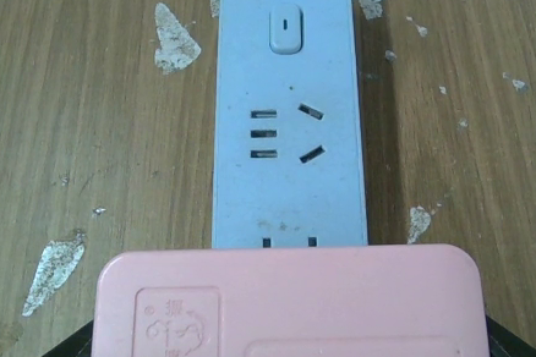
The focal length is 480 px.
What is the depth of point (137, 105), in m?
0.182
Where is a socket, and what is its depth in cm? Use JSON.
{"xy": [289, 166], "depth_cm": 14.2}
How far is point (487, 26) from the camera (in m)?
0.193
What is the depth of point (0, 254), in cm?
16.3
